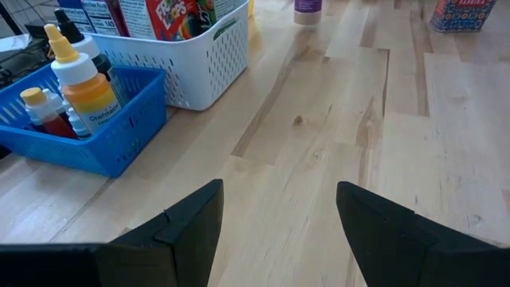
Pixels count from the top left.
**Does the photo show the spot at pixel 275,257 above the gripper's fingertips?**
no

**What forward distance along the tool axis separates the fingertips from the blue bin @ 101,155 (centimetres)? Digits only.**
9.5

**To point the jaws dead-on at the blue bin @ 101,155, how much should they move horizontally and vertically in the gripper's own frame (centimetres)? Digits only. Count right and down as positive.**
(-13.6, 2.2)

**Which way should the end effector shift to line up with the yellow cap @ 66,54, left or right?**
left

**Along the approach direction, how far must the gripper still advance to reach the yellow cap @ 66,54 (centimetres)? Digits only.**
10.5

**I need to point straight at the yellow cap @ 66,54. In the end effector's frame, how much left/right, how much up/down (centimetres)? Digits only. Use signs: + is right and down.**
(-15.2, -5.5)

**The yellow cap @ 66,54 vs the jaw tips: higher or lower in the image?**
higher

